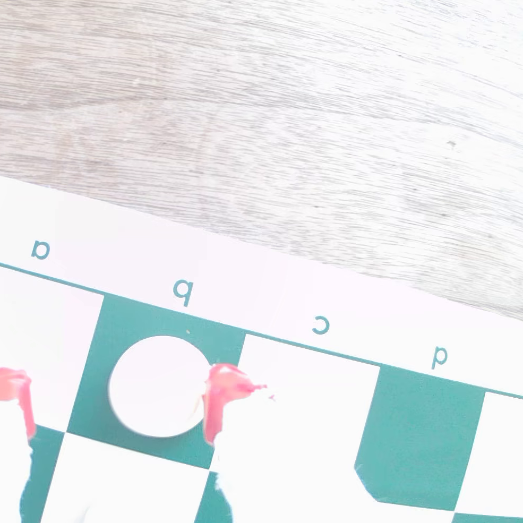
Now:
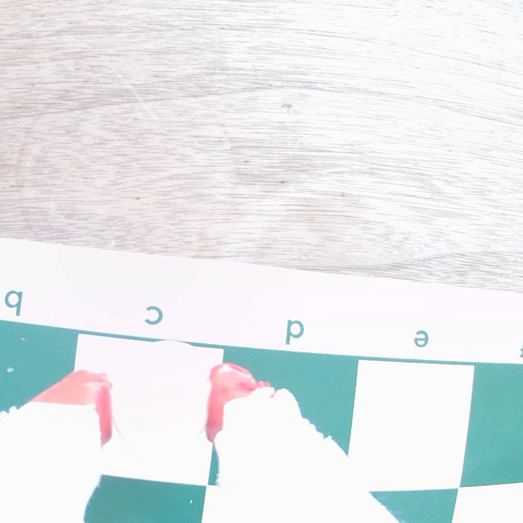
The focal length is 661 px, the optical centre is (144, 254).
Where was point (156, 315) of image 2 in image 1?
[324, 325]
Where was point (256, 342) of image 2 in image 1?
[408, 364]
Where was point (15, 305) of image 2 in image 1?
[184, 295]
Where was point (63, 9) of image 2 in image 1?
[252, 1]
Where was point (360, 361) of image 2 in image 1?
[487, 393]
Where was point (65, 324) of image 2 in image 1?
[233, 322]
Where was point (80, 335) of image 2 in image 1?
[247, 336]
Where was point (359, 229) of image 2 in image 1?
[500, 270]
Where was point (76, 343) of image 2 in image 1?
[242, 344]
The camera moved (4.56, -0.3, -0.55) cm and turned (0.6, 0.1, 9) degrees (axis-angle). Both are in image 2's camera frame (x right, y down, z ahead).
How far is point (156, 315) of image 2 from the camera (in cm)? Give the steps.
In image 1: (324, 325)
Lens distortion: too large to triangulate
Estimated depth ≈ 17.1 cm
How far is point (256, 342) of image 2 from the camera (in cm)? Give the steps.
In image 1: (408, 364)
Lens distortion: too large to triangulate
Estimated depth ≈ 16.8 cm
